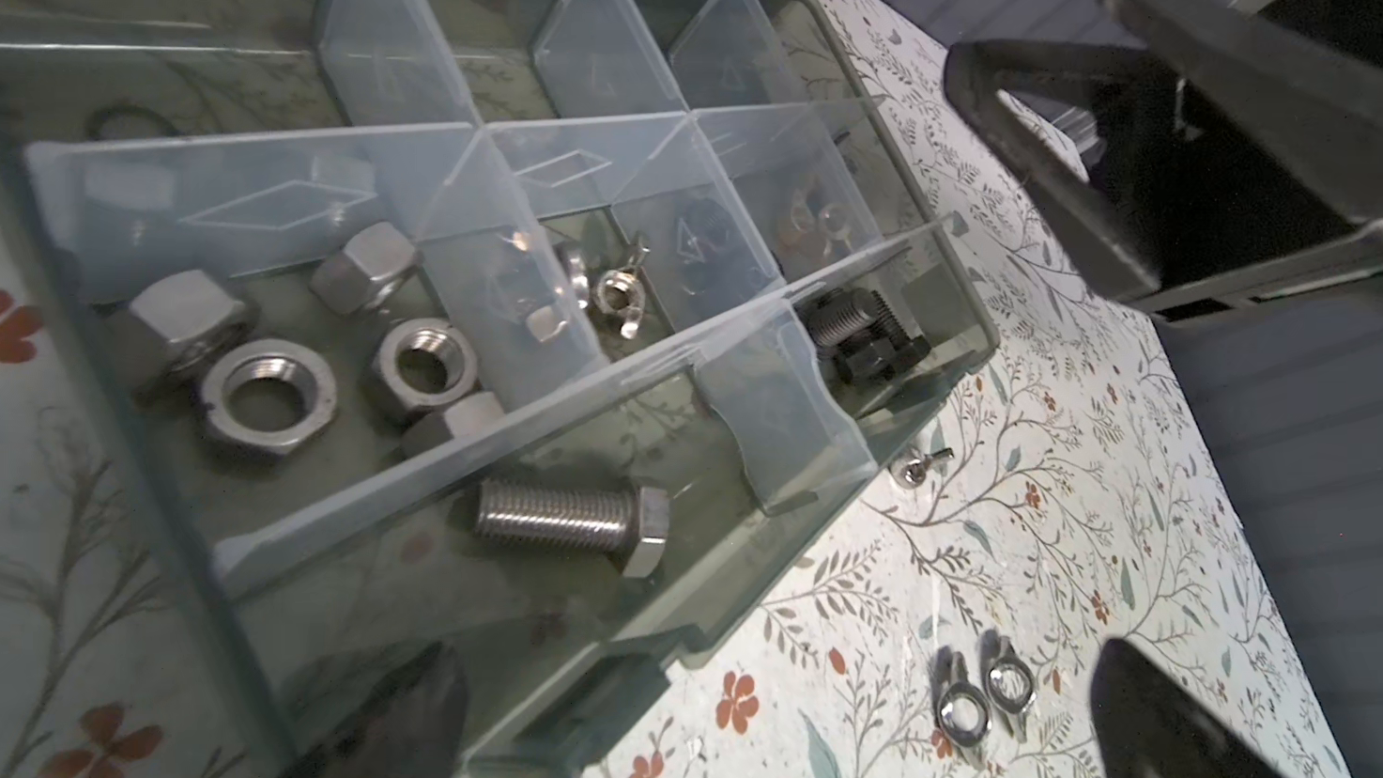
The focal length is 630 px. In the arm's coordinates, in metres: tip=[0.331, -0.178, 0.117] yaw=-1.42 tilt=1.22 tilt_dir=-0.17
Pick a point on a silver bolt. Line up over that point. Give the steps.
Silver bolt: at (617, 524)
Spot straight below the gripper: (594, 710)
Offset right in the picture: about 0.009 m
Offset up in the picture: about 0.043 m
Picture right, in the arm's axes = (cos(yaw), sin(yaw)) = (cos(-1.42), sin(-1.42)) = (0.150, -0.989)
Picture up, in the arm's axes = (-sin(yaw), cos(yaw)) = (0.989, 0.150)
Move = offset right * picture right + offset up * picture up = 0.009 * (0.150, -0.989) + 0.043 * (0.989, 0.150) = (0.044, -0.002) m
Goal = tip + move = (0.331, -0.178) + (0.044, -0.002) = (0.375, -0.180) m
Length of the move = sqrt(0.044^2 + (-0.002)^2) = 0.044 m
Already lined up (within 0.02 m)? 0.044 >= 0.02, so no
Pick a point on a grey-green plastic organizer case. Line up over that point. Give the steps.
Grey-green plastic organizer case: at (679, 141)
Spot straight below the gripper: (594, 710)
Offset right in the picture: about -0.004 m
Offset up in the picture: about 0.150 m
Picture right, in the arm's axes = (cos(yaw), sin(yaw)) = (cos(-1.42), sin(-1.42)) = (0.150, -0.989)
Picture up, in the arm's axes = (-sin(yaw), cos(yaw)) = (0.989, 0.150)
Move = offset right * picture right + offset up * picture up = -0.004 * (0.150, -0.989) + 0.150 * (0.989, 0.150) = (0.148, 0.026) m
Goal = tip + move = (0.331, -0.178) + (0.148, 0.026) = (0.479, -0.152) m
Length of the move = sqrt(0.148^2 + 0.026^2) = 0.150 m
Already lined up (within 0.02 m)? 0.150 >= 0.02, so no
